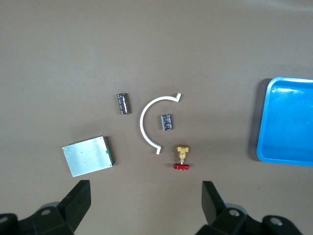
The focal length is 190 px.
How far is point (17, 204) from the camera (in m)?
0.63
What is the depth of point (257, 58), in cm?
57.5
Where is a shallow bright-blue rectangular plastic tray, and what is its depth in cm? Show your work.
Position in the image: (286, 122)
Edge pixels: (283, 164), (291, 78)
Apparent size = sqrt((291 - 283)**2 + (164 - 78)**2) = 86 px
Actual size ~ 26.1 cm
Distance from the camera = focal length * actual size / apparent size = 190 * 26.1 / 86 = 57.7 cm
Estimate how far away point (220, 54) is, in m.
0.57
